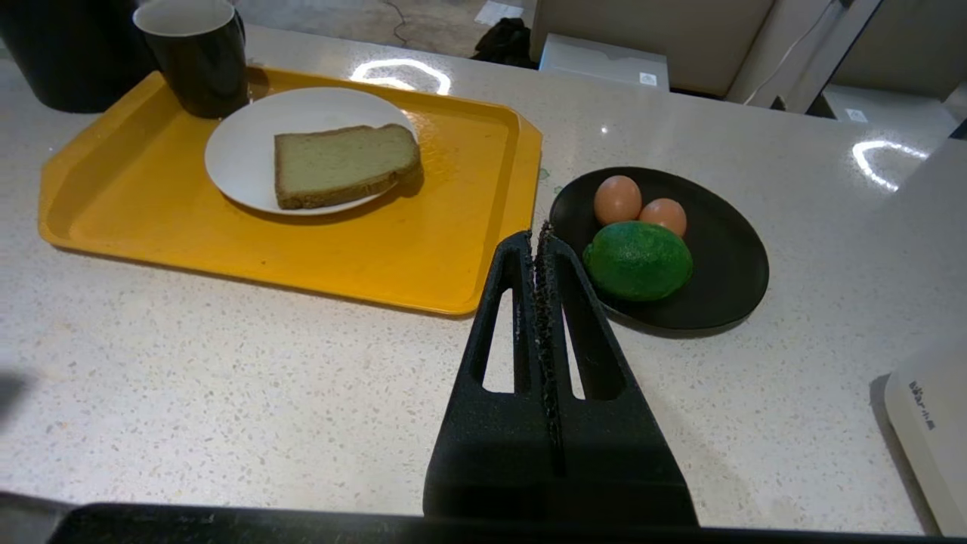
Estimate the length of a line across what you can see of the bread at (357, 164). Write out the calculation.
Actual size ≈ 13.1 cm
Opposite edges: (275, 173), (418, 158)
Apparent size = √((418 - 275)² + (173 - 158)²) = 144 px
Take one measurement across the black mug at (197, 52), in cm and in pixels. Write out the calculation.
Actual size ≈ 9.2 cm
Opposite edges: (162, 72), (243, 27)
Apparent size = √((243 - 162)² + (72 - 27)²) = 93 px
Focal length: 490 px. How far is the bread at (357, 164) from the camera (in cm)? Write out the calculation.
Distance from the camera = focal length × actual size / apparent size = 490 × 13.1 / 144 = 44.6 cm
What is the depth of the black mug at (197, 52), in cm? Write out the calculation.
Distance from the camera = focal length × actual size / apparent size = 490 × 9.2 / 93 = 48.5 cm
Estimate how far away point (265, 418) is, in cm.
33.5
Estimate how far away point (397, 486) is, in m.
0.32
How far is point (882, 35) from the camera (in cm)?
182.5
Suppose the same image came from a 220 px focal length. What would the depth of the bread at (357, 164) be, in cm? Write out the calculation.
Distance from the camera = focal length × actual size / apparent size = 220 × 13.1 / 144 = 20.0 cm
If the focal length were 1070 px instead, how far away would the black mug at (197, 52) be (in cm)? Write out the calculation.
Distance from the camera = focal length × actual size / apparent size = 1070 × 9.2 / 93 = 105.8 cm
